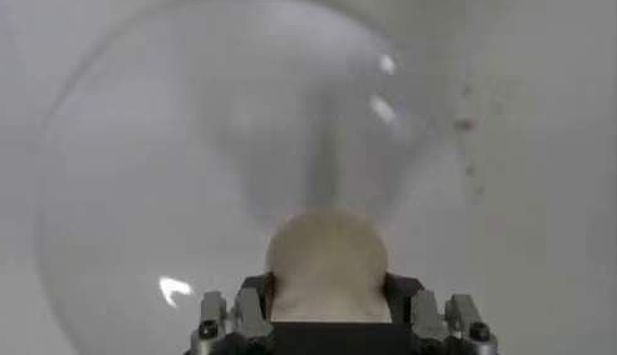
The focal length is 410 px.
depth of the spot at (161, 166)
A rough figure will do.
Estimated at 30 cm.
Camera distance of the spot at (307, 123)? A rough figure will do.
Roughly 32 cm.
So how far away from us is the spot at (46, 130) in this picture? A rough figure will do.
Roughly 30 cm.
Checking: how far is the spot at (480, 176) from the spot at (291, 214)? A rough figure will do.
I'd say 16 cm.
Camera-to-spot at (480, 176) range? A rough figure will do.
The camera is 34 cm from the spot at (480, 176).
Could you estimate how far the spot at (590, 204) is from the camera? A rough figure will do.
Around 36 cm.
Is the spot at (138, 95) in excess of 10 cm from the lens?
Yep
